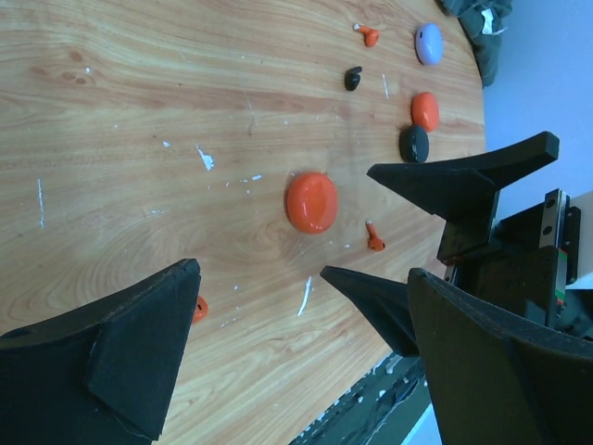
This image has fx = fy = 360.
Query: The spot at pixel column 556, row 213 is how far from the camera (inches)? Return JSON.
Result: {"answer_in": 8.0}
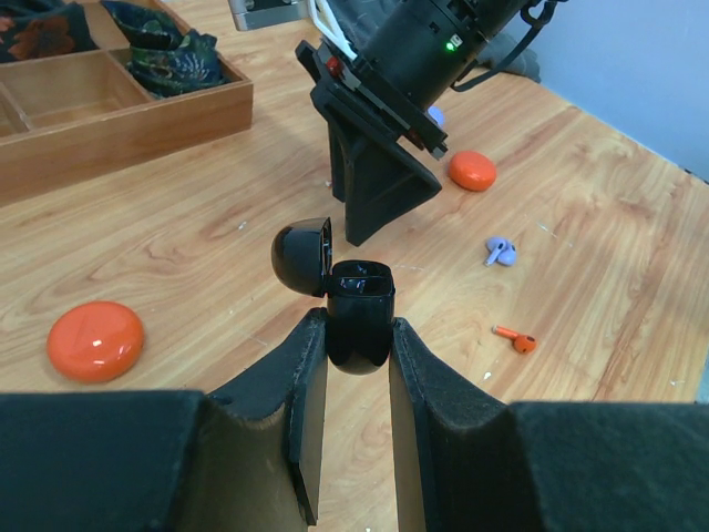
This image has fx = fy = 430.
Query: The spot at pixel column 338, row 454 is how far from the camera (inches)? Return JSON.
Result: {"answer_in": 10.0}
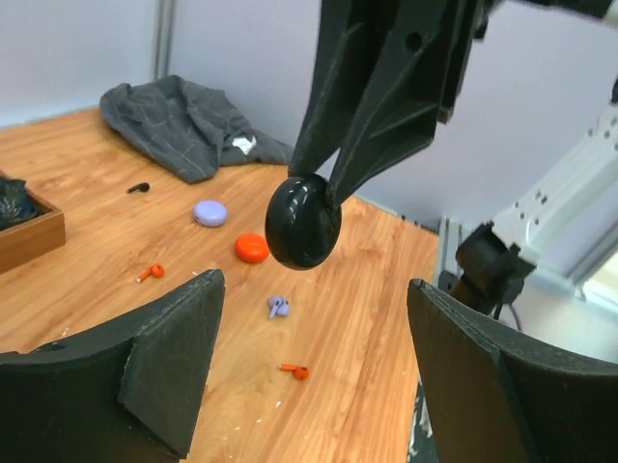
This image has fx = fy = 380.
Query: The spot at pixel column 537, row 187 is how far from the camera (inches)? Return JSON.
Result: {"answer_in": 17.9}
